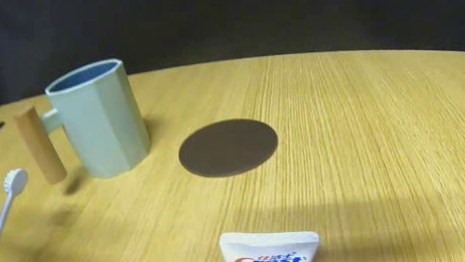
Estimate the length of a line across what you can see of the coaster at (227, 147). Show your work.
Real size ≈ 9.1 cm
Edges: (178, 159), (276, 137)
Size in the image = √((276 − 178)² + (159 − 137)²) = 100 px
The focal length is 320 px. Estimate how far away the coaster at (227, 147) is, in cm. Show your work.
Distance = focal length × real size ÷ size in the image = 320 × 9.1 ÷ 100 = 29.1 cm
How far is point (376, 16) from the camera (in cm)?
39.3
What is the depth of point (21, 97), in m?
0.526
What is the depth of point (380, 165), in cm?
24.0
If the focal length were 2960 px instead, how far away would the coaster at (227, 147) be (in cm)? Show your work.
Distance = focal length × real size ÷ size in the image = 2960 × 9.1 ÷ 100 = 269.4 cm
